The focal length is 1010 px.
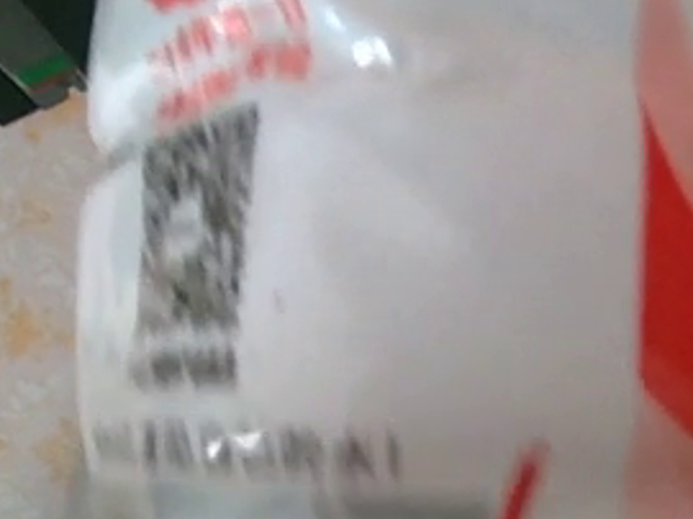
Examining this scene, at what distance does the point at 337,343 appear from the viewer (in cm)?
4.4

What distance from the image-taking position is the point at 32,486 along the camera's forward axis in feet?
2.151

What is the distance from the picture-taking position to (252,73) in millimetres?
49

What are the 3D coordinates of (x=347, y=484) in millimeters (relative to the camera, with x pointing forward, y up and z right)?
(44, -10, 0)

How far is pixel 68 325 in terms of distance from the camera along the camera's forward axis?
65.4 centimetres

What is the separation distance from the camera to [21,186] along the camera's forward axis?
0.632 meters

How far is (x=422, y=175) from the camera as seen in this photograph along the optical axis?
0.045 metres

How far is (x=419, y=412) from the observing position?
4.3 centimetres

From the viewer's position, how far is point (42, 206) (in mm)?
639

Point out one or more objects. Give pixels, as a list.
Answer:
- red-and-white bottle (537, 273)

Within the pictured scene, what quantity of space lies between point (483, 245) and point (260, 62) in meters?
0.014

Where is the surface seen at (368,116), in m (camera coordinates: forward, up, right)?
(0.046, 0.006, 0.001)
